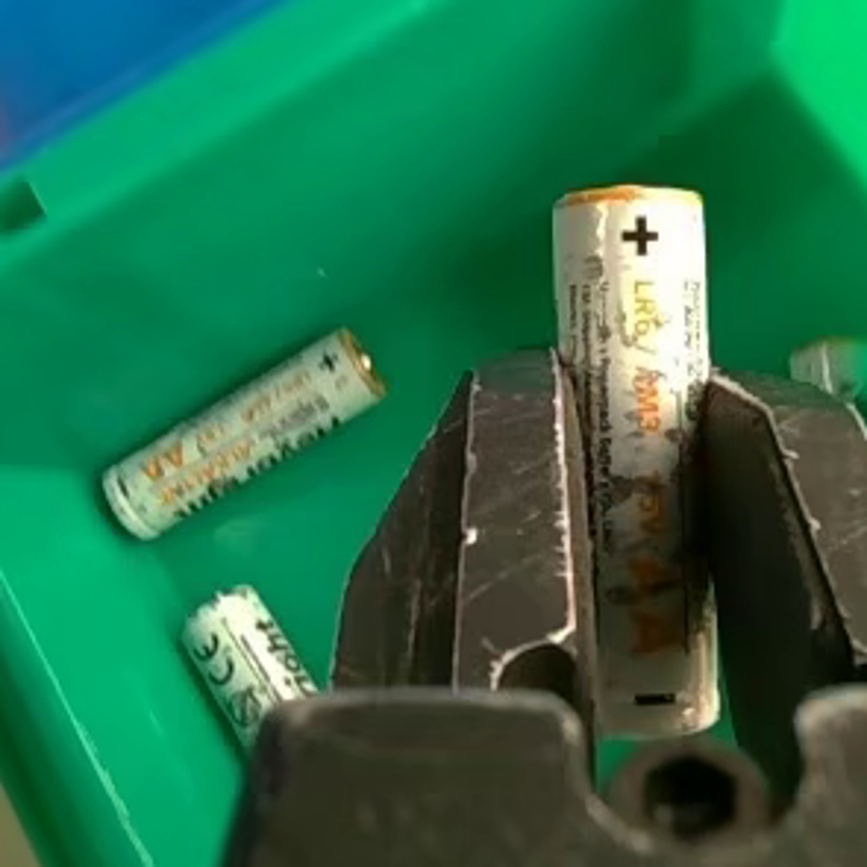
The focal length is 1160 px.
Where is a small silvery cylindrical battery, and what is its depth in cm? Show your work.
Pixel: (324, 383)
Edges: (113, 513), (369, 358)
Span in the image = √((369 - 113)² + (513 - 358)²) = 299 px
Actual span ≈ 5.4 cm
Depth = focal length × actual span / span in the image = 1160 × 5.4 / 299 = 20.9 cm
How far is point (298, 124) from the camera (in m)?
0.15
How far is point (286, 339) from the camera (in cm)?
21.0
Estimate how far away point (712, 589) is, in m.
0.10
